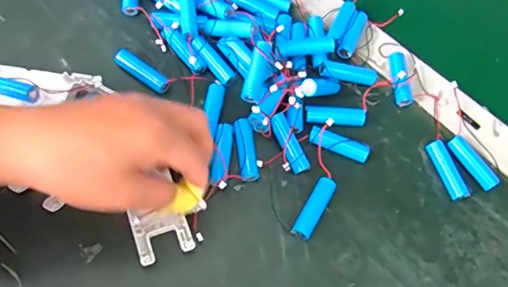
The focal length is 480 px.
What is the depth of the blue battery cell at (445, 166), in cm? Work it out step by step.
Endpoints: (432, 141), (463, 198)
Actual size ~ 5.3 cm
Apparent size = sqrt((463 - 432)**2 + (198 - 141)**2) = 65 px
Distance from the camera = focal length * actual size / apparent size = 480 * 5.3 / 65 = 39.1 cm
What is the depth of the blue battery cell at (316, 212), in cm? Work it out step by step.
Endpoints: (331, 178), (298, 236)
Actual size ~ 5.2 cm
Apparent size = sqrt((331 - 298)**2 + (236 - 178)**2) = 67 px
Distance from the camera = focal length * actual size / apparent size = 480 * 5.2 / 67 = 37.3 cm
